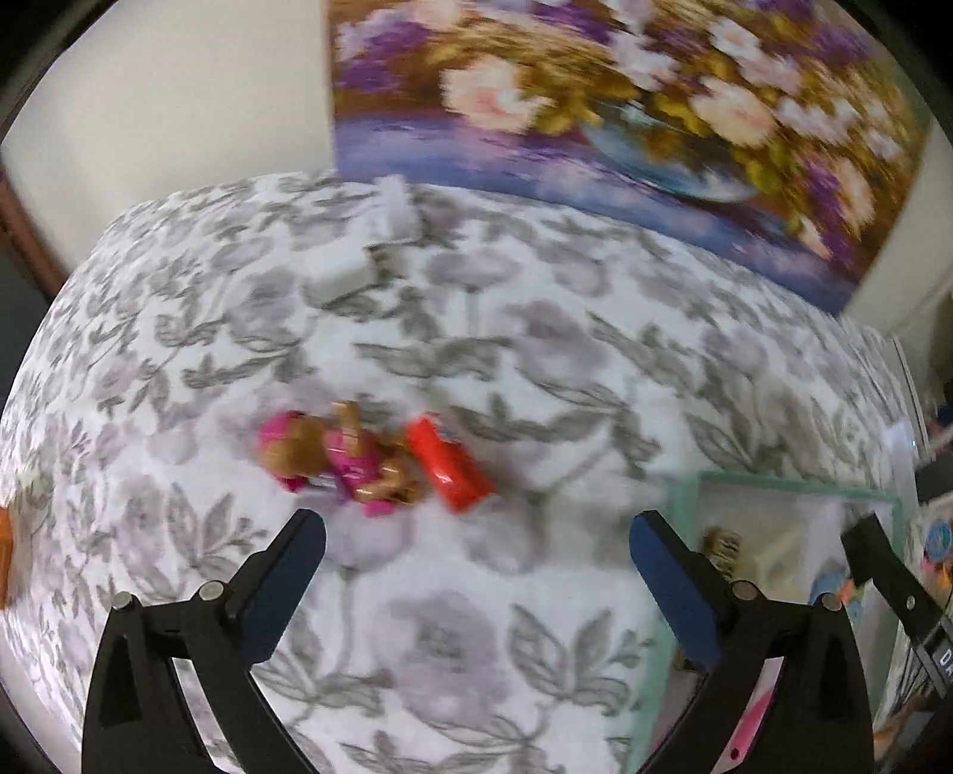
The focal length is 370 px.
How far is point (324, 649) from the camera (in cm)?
14.3
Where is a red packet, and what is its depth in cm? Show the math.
Pixel: (447, 471)
Edges: (412, 420), (476, 503)
Size in the image = √((476 − 412)² + (503 − 420)²) = 105 px
Physical size ≈ 5.0 cm
Depth = focal length × physical size / size in the image = 370 × 5.0 / 105 = 17.6 cm
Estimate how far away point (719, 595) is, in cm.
6.3
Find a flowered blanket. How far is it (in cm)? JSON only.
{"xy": [536, 358], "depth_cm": 20.5}
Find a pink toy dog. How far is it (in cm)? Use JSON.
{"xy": [334, 459], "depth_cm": 16.0}
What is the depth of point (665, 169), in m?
0.231
